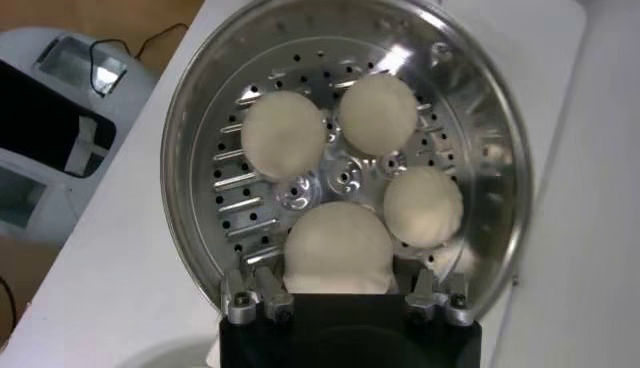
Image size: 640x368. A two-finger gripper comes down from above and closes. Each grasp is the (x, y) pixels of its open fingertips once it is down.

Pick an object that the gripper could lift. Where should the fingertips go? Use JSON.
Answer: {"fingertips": [[341, 85], [405, 152]]}

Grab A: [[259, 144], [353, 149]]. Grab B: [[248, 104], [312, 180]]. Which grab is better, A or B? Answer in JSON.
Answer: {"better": "B", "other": "finger_hits_object"}

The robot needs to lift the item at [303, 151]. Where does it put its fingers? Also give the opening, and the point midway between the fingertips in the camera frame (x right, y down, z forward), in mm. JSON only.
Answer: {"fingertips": [[234, 123], [330, 155]], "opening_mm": 90, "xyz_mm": [-37, -43, 301]}

